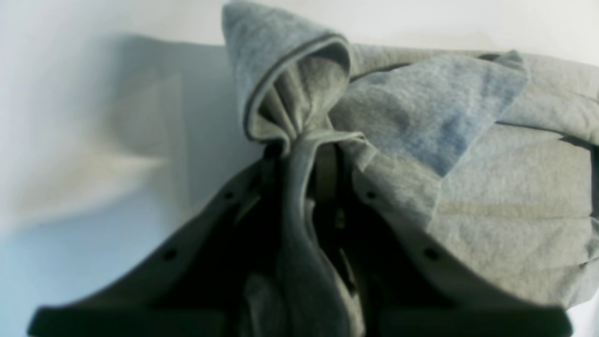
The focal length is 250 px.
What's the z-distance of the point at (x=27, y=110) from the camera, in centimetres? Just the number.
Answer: 10.5
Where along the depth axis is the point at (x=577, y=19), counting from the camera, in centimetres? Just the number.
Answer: 21.0
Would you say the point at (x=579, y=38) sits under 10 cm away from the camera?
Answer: no
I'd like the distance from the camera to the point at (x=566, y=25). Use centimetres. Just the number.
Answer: 20.6
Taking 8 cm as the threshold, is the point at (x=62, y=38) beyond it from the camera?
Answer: yes
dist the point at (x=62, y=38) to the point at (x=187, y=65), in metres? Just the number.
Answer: 0.052
